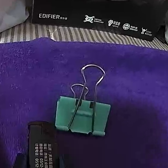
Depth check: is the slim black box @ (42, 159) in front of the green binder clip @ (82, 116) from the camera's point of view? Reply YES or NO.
YES

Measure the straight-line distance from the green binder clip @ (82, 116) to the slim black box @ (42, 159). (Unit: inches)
They're about 1.8 inches apart.

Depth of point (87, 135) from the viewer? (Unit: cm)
About 14.2 centimetres.

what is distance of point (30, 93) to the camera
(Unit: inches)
About 5.9 inches.

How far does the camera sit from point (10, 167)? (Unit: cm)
Estimated at 10.6 centimetres.

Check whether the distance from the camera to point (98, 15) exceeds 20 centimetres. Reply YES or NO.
YES

